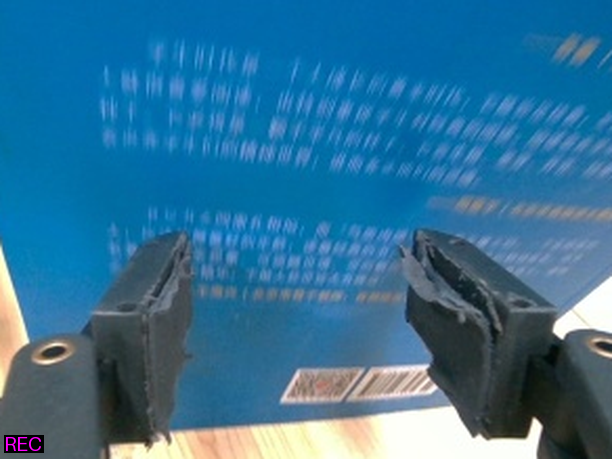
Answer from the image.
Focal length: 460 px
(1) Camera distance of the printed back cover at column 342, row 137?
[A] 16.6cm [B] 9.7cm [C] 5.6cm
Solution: [B]
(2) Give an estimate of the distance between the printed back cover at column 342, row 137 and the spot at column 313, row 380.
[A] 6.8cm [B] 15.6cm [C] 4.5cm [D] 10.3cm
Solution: [D]
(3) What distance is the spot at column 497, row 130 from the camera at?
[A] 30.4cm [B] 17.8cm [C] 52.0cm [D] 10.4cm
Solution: [D]
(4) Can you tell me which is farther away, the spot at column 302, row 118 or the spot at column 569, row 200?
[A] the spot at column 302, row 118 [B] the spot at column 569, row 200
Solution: [B]
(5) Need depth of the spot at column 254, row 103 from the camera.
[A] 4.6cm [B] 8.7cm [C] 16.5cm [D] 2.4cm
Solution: [B]
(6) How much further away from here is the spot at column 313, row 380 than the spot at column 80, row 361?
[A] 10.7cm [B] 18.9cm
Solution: [A]
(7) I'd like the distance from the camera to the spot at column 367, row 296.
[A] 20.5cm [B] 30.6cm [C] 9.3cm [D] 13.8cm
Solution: [D]
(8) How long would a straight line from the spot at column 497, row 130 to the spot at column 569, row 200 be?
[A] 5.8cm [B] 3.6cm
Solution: [B]
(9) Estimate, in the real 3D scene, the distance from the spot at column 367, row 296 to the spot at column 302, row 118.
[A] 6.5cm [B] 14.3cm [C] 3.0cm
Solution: [A]
